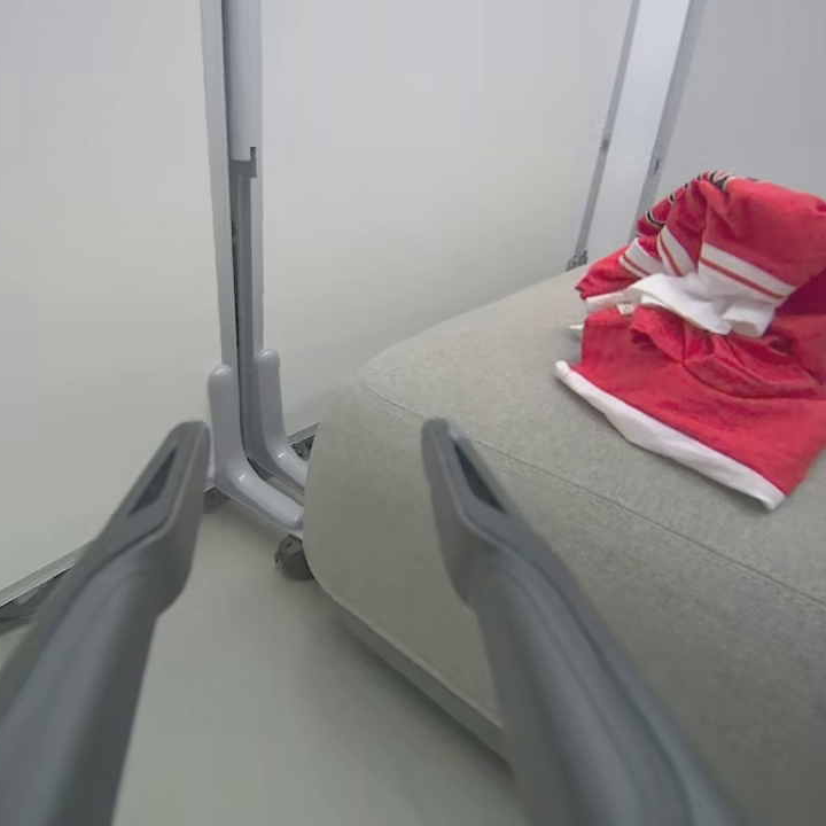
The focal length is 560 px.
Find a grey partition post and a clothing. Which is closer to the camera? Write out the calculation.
Grey partition post: at (246, 282), depth ≈ 71.8 cm
Clothing: at (711, 345), depth ≈ 35.8 cm
Compare the depths: 35.8 < 71.8
Closer: clothing
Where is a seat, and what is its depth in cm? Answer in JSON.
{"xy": [745, 620], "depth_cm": 30.2}
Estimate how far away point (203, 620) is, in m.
0.68
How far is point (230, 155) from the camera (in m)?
0.64
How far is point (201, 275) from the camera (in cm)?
66.2
